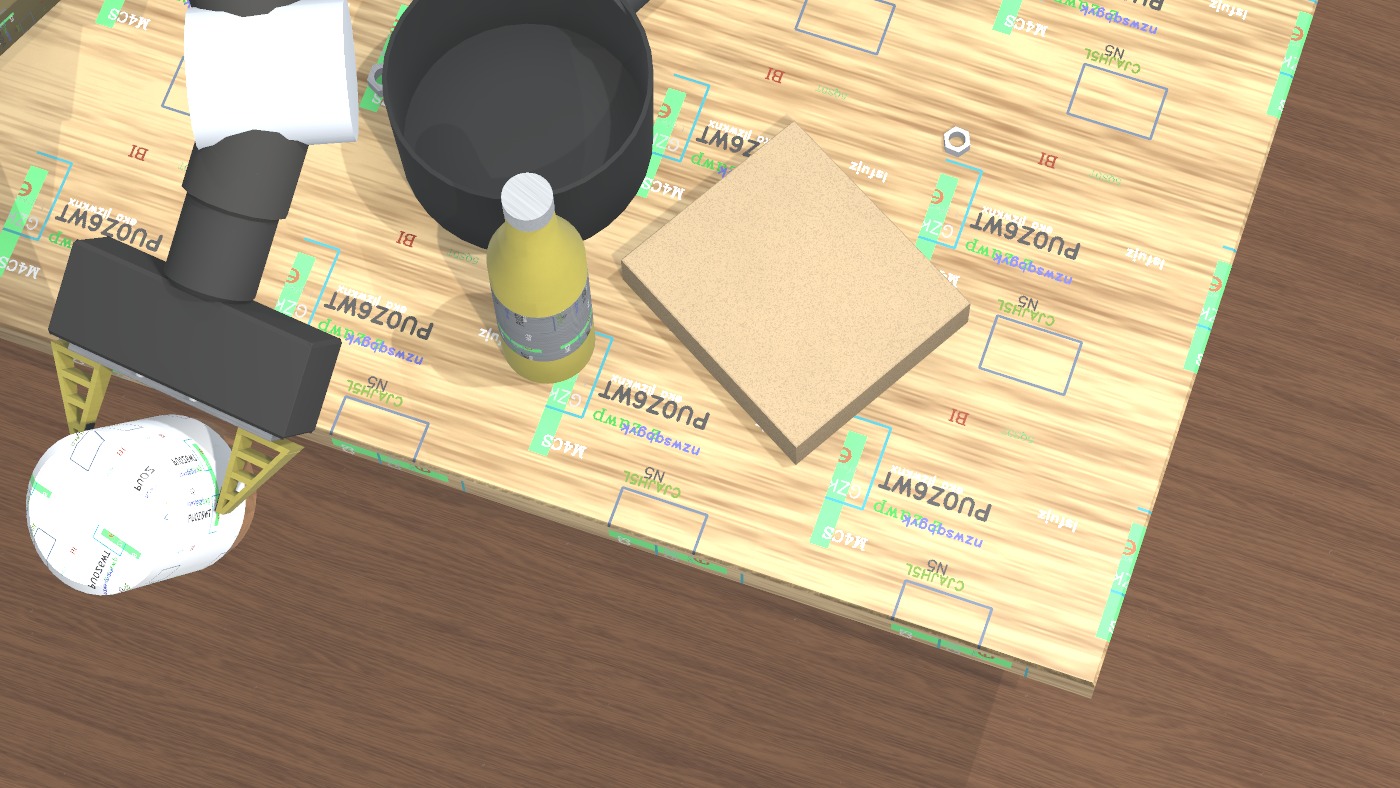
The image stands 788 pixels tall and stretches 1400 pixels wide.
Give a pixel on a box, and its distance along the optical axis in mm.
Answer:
(795, 291), 2328 mm

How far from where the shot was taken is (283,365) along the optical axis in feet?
6.326

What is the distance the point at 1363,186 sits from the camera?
3.289 metres

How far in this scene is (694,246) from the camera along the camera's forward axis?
7.675 feet

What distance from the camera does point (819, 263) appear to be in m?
2.334

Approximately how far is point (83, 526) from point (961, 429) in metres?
0.626

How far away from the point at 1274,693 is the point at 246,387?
141.8 centimetres

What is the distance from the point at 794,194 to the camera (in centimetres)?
235.1

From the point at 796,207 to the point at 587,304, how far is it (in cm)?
16.2

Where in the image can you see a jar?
[134,503]

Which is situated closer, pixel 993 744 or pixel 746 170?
pixel 746 170

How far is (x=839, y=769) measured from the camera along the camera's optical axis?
3.114 meters

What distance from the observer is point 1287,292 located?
325.6 cm

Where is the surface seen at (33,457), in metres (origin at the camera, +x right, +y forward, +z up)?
(-0.579, 3.220, -0.055)

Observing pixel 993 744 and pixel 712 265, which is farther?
pixel 993 744

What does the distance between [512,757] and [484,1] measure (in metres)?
0.921

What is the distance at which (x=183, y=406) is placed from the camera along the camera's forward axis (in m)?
3.234

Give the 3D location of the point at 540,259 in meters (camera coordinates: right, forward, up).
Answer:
(-0.094, 2.187, 0.079)
